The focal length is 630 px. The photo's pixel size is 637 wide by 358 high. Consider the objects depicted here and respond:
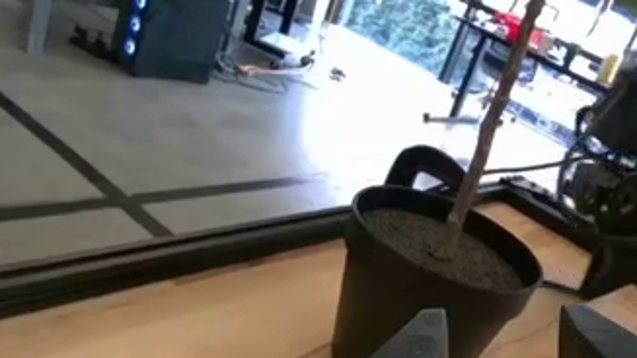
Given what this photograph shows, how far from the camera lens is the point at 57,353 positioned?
336 millimetres

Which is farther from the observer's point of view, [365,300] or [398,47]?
[398,47]

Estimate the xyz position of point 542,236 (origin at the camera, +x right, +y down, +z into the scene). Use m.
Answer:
(0.266, 0.068, 0.717)

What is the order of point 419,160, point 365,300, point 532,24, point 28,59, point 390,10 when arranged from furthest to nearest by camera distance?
point 390,10 → point 28,59 → point 419,160 → point 365,300 → point 532,24

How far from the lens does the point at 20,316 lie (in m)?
0.355

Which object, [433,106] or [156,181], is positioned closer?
[156,181]

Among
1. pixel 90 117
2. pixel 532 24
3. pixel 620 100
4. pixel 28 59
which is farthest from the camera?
pixel 28 59

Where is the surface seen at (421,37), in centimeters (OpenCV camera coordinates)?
(81.3, -109.1, 491.5)

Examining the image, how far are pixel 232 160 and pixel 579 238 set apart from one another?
90.76 inches

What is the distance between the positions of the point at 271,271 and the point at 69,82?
2.924 m

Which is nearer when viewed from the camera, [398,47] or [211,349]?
[211,349]

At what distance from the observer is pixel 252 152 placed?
3065 mm

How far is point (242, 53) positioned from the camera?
463.6cm

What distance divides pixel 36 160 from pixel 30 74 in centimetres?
87.5

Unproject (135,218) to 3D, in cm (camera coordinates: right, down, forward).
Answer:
(-57.5, 13.5, 218.8)

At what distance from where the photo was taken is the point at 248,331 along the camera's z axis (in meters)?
0.394

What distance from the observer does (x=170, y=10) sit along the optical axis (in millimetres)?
3513

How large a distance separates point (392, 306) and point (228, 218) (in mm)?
2085

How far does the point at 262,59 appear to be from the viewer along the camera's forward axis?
4724mm

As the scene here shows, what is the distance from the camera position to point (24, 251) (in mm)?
1847

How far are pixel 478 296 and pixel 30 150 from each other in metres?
2.349

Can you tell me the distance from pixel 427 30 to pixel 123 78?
2.382 meters

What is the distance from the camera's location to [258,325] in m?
0.403
